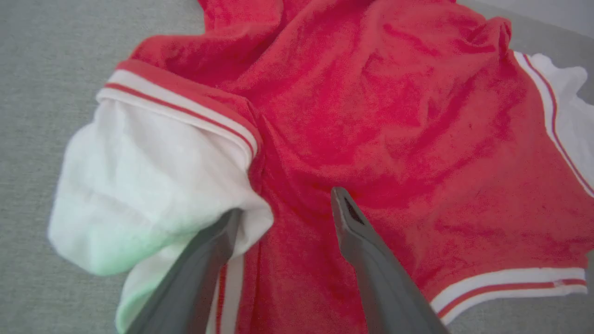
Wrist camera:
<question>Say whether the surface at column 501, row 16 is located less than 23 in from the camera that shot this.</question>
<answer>yes</answer>
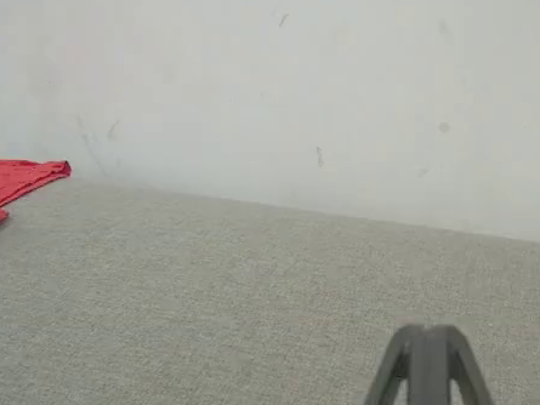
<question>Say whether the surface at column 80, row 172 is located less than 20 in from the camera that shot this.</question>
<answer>no</answer>
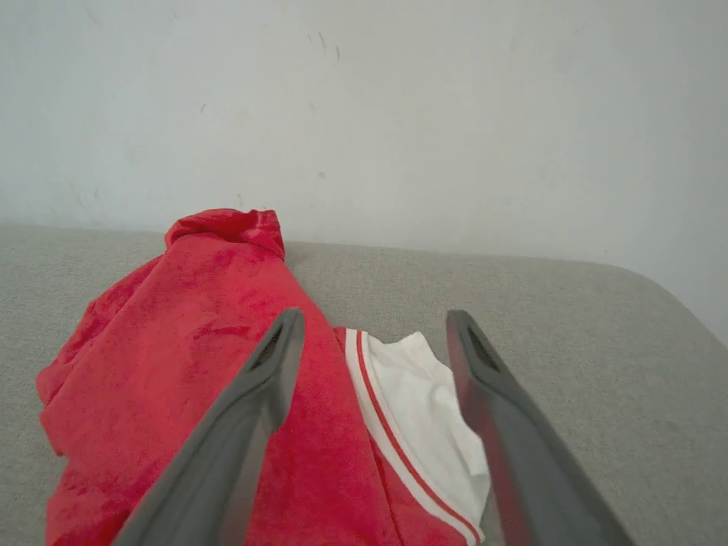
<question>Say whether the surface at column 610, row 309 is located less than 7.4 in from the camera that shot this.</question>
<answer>no</answer>
